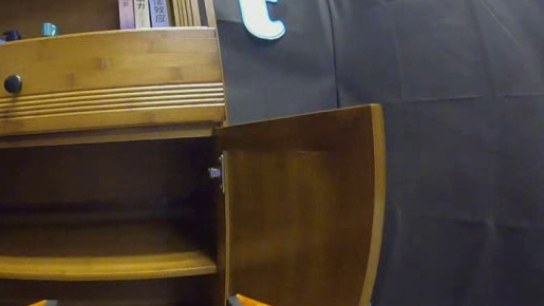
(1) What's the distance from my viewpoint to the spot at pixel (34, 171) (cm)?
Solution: approx. 67.3 centimeters
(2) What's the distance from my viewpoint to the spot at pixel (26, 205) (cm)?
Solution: approx. 66.2 centimeters
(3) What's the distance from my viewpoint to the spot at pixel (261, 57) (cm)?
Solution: approx. 110.0 centimeters
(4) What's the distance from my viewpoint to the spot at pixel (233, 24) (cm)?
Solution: approx. 105.8 centimeters
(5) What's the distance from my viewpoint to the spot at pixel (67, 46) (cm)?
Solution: approx. 37.1 centimeters
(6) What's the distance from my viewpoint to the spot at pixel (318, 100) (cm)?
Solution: approx. 120.6 centimeters
